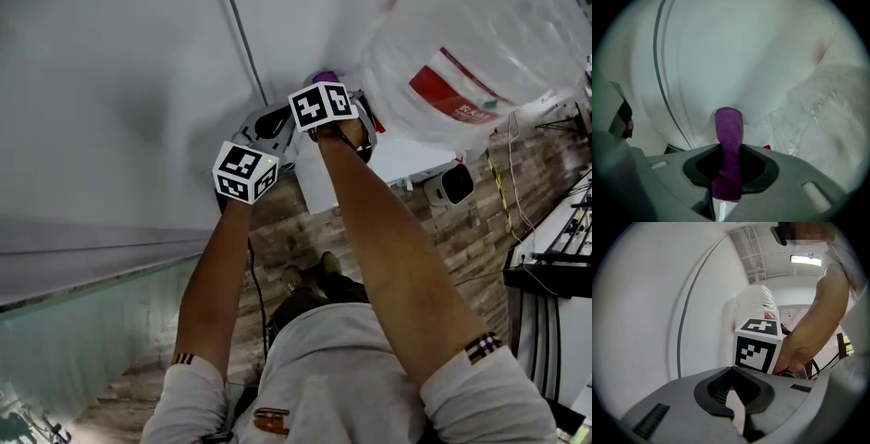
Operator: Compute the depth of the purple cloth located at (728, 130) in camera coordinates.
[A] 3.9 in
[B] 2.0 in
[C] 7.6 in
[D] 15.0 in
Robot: A
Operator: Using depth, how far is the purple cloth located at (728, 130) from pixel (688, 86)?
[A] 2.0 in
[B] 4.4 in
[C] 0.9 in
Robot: B
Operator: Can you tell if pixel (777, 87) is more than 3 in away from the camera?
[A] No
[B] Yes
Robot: B
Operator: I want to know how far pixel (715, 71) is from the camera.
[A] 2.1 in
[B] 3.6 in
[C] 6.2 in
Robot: B
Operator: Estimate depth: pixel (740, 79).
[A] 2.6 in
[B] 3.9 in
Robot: B
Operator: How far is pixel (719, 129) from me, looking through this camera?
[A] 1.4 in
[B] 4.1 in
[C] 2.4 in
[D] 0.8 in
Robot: B
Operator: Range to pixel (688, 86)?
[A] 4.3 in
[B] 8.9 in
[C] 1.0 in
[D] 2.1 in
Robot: A
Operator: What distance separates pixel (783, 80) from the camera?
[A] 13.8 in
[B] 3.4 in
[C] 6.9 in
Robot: B
